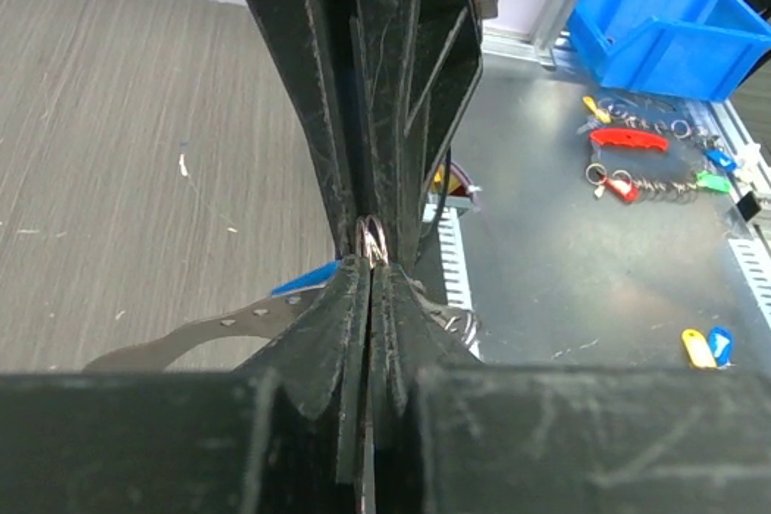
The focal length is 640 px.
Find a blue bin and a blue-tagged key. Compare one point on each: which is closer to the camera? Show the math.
Blue bin: pixel (668, 35), depth: about 81.1 cm
Blue-tagged key: pixel (717, 339), depth: about 63.1 cm
Compare the depths: 63.1 < 81.1
Closer to the camera: blue-tagged key
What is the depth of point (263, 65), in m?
0.752
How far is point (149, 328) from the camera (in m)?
0.510
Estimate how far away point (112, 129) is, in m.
0.634
